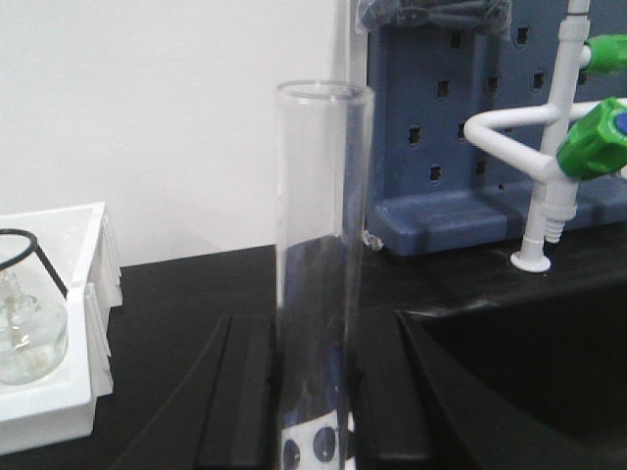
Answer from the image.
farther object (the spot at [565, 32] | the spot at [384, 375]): spot at [565, 32]
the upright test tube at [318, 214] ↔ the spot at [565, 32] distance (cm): 48.7
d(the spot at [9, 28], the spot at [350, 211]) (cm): 53.6
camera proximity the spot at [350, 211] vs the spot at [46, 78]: spot at [350, 211]
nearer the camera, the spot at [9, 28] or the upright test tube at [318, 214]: upright test tube at [318, 214]
